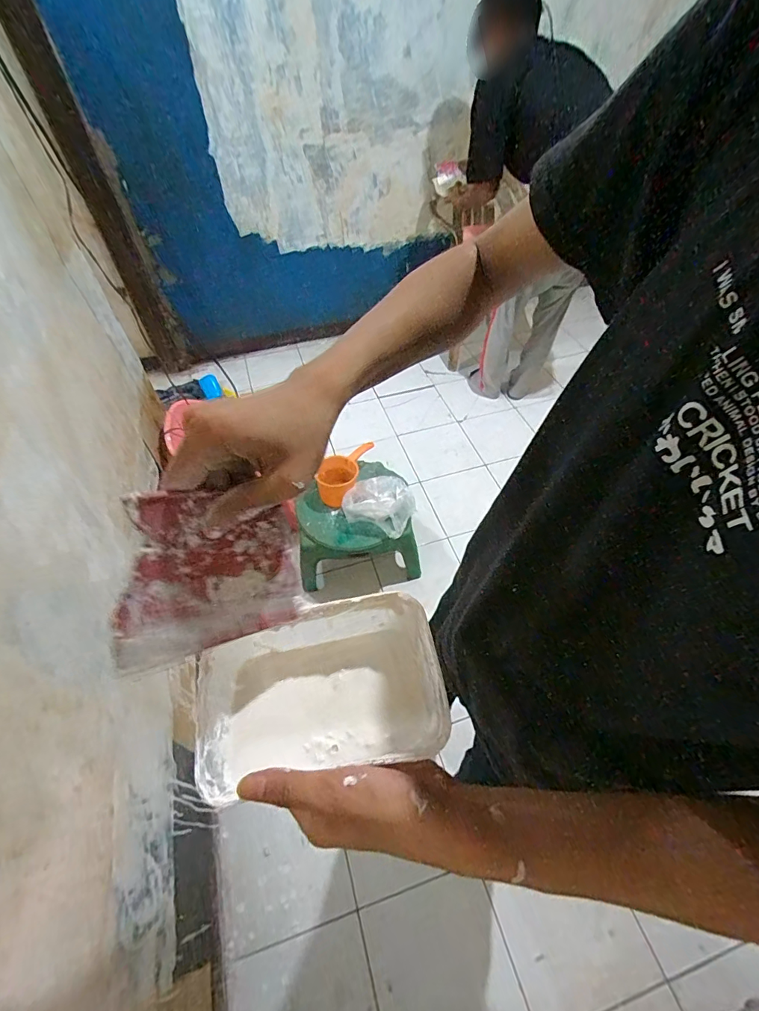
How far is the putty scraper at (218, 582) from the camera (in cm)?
28.5
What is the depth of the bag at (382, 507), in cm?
137.1
